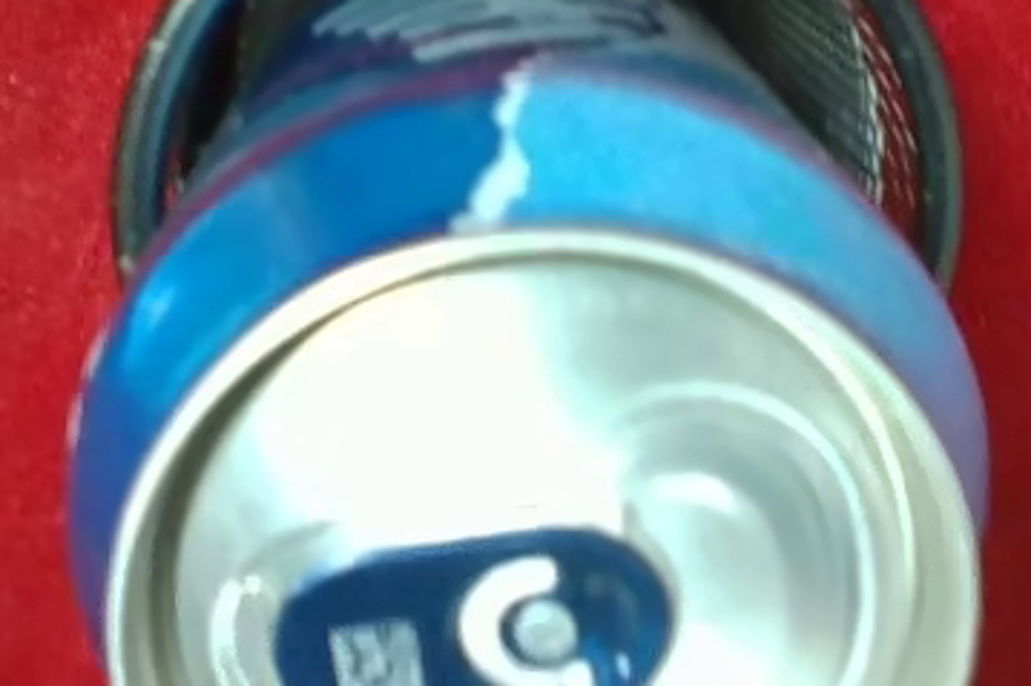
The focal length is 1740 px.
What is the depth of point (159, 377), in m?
0.109
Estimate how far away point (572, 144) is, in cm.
10.8
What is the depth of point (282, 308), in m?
0.104
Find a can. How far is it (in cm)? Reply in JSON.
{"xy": [532, 466], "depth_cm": 10.9}
